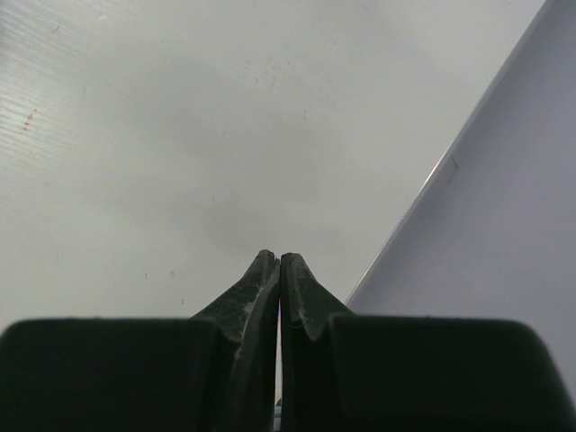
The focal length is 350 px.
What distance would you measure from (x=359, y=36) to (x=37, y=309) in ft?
0.957

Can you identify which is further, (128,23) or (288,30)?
(288,30)

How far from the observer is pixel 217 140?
0.238 m

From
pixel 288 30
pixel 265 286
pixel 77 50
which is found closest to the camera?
pixel 265 286

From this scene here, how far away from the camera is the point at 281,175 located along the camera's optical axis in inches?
10.65

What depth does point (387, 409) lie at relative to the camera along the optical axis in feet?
0.092

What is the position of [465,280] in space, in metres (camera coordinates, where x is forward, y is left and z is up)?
(0.323, -0.166, -0.062)

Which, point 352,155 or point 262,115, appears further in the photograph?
point 352,155

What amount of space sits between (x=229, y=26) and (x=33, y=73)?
109 mm

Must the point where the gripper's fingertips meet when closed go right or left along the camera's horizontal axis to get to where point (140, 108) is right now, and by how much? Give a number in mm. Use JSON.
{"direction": "left", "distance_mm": 84}

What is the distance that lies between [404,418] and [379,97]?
278 millimetres

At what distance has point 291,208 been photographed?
28.8 centimetres

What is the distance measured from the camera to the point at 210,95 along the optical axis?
224 millimetres

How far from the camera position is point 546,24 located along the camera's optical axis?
316 mm

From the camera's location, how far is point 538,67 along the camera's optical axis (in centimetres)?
32.3

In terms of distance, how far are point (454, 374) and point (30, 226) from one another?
0.251 m

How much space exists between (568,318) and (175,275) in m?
0.293

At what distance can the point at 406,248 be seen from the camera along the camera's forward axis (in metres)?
0.372

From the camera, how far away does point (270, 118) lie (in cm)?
24.7

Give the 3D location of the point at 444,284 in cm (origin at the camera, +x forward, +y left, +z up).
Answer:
(33.8, -15.2, -6.9)

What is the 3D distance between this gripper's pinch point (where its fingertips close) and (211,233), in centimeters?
13.0

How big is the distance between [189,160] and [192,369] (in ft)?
0.720

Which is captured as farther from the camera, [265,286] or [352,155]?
[352,155]

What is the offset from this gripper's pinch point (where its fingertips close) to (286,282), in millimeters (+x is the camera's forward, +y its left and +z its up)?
(-44, -3, -2)

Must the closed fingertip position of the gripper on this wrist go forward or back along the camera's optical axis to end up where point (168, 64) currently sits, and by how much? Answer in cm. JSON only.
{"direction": "forward", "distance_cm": 5.7}

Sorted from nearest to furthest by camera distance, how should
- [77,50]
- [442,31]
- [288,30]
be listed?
[77,50]
[288,30]
[442,31]

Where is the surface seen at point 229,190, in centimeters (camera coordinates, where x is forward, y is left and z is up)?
(25.8, 4.1, 1.7)
